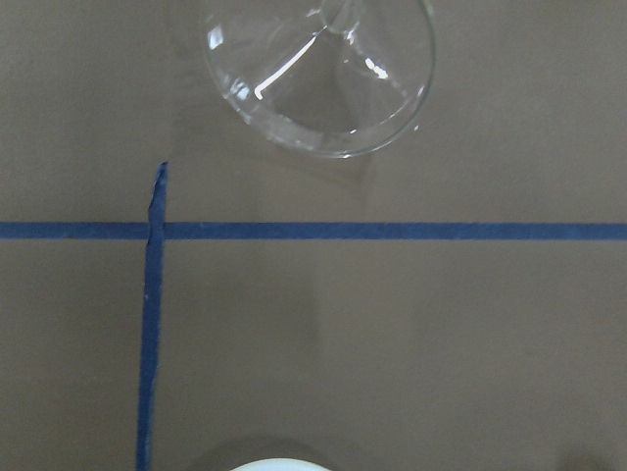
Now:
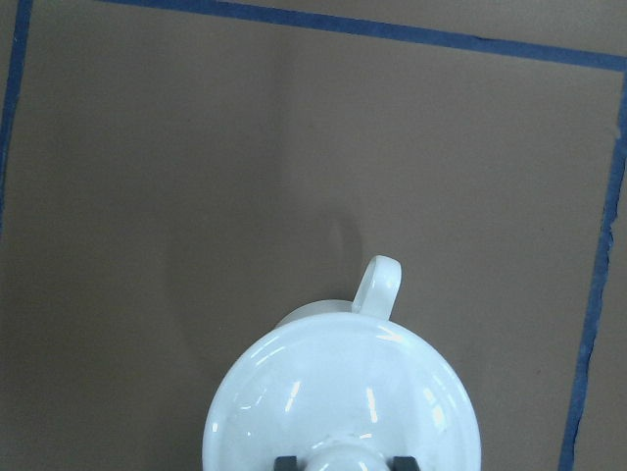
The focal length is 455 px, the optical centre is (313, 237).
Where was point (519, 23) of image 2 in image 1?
out of view
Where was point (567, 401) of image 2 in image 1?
out of view
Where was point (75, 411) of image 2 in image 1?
out of view
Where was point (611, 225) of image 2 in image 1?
out of view
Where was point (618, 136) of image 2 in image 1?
out of view
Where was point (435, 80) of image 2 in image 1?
out of view
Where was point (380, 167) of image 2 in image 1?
out of view
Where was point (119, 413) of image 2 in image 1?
out of view
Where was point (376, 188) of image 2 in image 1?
out of view
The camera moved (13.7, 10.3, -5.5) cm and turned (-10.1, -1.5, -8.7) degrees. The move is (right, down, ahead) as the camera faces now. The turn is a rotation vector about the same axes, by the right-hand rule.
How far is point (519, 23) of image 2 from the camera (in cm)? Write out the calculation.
In image 1: out of view, so can't triangulate
Estimated depth ≈ 27.8 cm
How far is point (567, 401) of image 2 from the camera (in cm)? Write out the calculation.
In image 1: out of view, so can't triangulate
Estimated depth ≈ 28.7 cm
